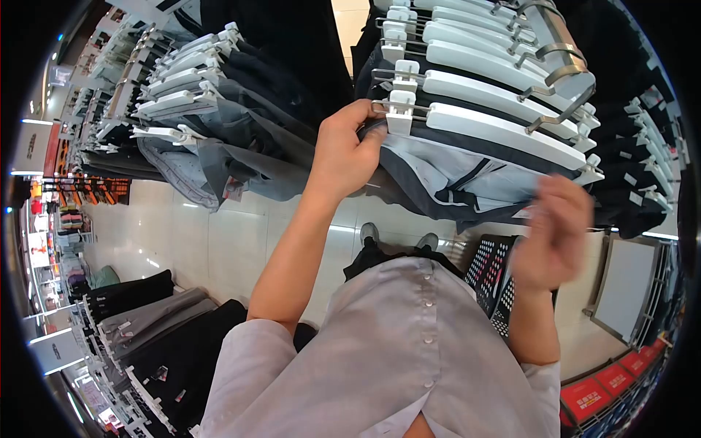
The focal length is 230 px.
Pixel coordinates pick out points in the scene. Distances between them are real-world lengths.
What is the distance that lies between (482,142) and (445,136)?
43 millimetres

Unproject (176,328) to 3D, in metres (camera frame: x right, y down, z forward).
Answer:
(-1.192, 0.737, 1.036)

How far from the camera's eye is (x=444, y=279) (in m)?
0.369

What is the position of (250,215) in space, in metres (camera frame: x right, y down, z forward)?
(-0.725, -0.030, 1.500)

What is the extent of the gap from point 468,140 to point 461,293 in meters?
0.255

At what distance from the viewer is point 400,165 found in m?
0.274

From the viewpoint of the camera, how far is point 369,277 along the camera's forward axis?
1.460 ft

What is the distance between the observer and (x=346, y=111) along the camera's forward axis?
199 millimetres

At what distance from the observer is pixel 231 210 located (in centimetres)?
153.7

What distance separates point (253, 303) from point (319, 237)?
0.139 m

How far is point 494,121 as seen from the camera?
15.5cm

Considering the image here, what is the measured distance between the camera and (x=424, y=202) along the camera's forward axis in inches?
12.30

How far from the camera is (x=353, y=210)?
135.0cm

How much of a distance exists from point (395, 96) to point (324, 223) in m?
0.150

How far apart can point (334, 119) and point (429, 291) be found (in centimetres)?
29.1

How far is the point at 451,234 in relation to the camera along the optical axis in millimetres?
1276

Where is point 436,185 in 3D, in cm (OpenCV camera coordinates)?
(13.8, -5.7, 34.5)
